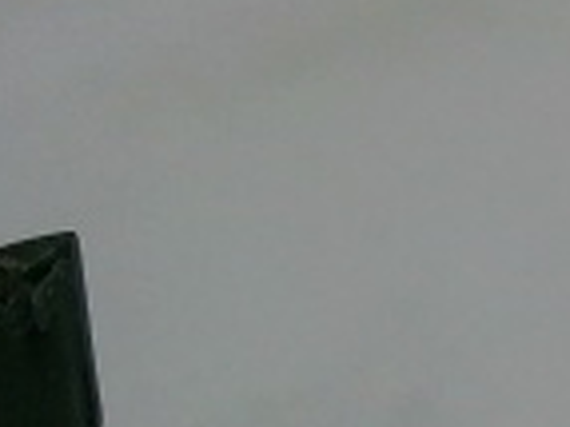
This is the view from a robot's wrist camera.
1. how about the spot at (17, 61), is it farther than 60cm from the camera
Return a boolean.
false
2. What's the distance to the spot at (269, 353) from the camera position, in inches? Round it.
approximately 8in
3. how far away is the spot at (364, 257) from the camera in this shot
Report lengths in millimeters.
approximately 236mm
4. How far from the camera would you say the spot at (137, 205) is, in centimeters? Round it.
approximately 27cm
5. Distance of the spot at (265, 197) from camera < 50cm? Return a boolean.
true
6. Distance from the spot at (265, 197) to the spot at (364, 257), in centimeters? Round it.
approximately 4cm
